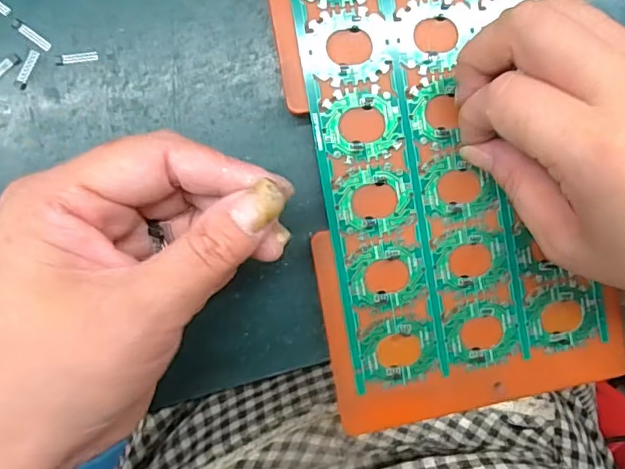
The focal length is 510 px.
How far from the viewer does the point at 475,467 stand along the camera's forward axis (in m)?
0.223

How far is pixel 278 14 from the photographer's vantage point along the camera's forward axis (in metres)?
0.217

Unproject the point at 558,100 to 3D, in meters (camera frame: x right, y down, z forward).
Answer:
(0.081, -0.044, 0.156)

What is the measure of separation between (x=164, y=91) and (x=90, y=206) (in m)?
0.092

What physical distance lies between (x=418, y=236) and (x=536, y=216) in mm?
54

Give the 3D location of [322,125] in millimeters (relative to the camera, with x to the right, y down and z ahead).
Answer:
(5, -48, 221)

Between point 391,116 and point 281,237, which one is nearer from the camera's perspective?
point 281,237

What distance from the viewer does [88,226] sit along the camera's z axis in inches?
6.43

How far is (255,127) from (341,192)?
0.052 meters

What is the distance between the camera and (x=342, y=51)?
0.218 metres

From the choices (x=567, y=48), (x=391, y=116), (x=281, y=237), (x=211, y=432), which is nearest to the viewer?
(x=567, y=48)

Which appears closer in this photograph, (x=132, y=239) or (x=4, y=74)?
(x=132, y=239)

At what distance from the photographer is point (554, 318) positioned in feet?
0.749

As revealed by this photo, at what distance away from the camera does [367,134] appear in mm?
221

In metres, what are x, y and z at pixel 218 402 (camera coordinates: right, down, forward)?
(-0.054, 0.099, 0.319)

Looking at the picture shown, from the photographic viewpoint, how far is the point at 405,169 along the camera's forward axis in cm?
22.2

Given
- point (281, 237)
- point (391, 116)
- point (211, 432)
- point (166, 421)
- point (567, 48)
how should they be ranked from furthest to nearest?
point (166, 421)
point (211, 432)
point (391, 116)
point (281, 237)
point (567, 48)

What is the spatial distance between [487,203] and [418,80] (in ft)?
0.210

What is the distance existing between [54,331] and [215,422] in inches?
6.89

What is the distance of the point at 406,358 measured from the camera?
0.755ft

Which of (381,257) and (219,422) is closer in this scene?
(381,257)

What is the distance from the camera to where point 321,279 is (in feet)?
0.748

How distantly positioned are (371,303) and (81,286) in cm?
11.7
